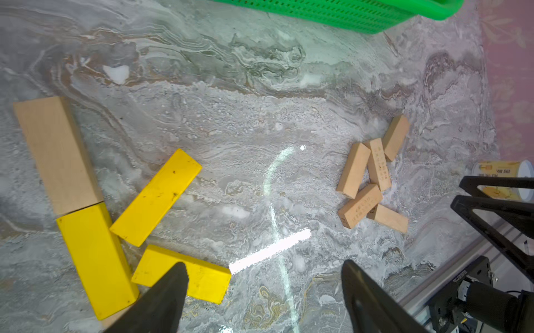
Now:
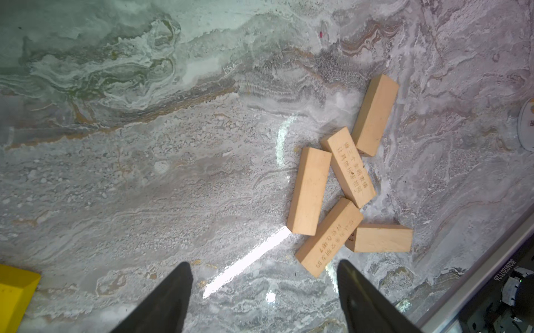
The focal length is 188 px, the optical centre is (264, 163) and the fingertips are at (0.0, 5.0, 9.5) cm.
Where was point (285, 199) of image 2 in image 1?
[338, 172]
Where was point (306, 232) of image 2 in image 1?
[350, 195]
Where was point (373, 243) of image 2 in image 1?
[386, 218]
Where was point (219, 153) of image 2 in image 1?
[309, 129]
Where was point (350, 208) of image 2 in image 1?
[376, 189]
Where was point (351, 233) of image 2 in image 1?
[373, 207]
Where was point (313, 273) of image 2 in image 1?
[348, 226]
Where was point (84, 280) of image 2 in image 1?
[221, 180]
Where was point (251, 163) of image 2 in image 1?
[324, 142]
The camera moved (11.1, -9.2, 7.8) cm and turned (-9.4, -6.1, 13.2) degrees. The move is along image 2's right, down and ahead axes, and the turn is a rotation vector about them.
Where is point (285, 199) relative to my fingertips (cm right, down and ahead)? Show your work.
Same point in image 1: (338, 172)
Lens distortion: small
With the camera's turn undone = (338, 172) rotated by (9.4, 6.1, -13.2) degrees = (360, 120)
Parallax in y = 120 - 199 = -79 px
Pixels from centre = 120 - 163 = -43 px
Depth = (focal length · move down - pixels from centre · move ahead) / parallax = (188 · (-9.2) - (-43) · 7.8) / (-79) = (-1729.6 - (-335.4)) / (-79) = -1394.2 / (-79) = 17.6 cm
Right of the camera ≈ 2.0 cm
Down from the camera ≈ 3.2 cm
Offset = (right, down, depth) - fingertips = (2.0, 3.2, 17.6) - (0.0, 5.0, 9.5) = (2.0, -1.8, 8.1) cm
Between the fingers? no
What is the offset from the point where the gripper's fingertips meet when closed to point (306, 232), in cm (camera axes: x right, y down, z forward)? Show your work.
Same point in image 1: (350, 195)
Lens distortion: small
With the camera's turn undone = (350, 195) rotated by (9.4, 6.1, -13.2) degrees = (377, 141)
Parallax in y = 141 - 232 = -91 px
Pixels from centre = 141 - 163 = -22 px
Depth = (focal length · move down - pixels from centre · move ahead) / parallax = (188 · (-9.2) - (-22) · 7.8) / (-91) = (-1729.6 - (-171.6)) / (-91) = -1558 / (-91) = 17.1 cm
Right of the camera ≈ 3.8 cm
Down from the camera ≈ 5.9 cm
Offset = (right, down, depth) - fingertips = (3.8, 5.9, 17.1) - (0.0, 5.0, 9.5) = (3.8, 0.9, 7.6) cm
Between the fingers? no
